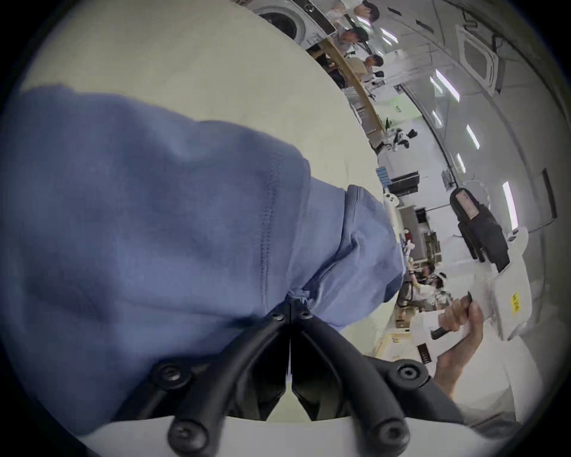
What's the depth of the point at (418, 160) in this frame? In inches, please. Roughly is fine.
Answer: 132 inches
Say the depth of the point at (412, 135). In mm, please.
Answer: 2755 millimeters
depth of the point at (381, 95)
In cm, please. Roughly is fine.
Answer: 394 centimeters
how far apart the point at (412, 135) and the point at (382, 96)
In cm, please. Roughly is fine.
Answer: 259 centimeters
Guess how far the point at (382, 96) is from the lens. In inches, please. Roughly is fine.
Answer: 154 inches
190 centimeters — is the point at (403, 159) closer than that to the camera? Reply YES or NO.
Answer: NO
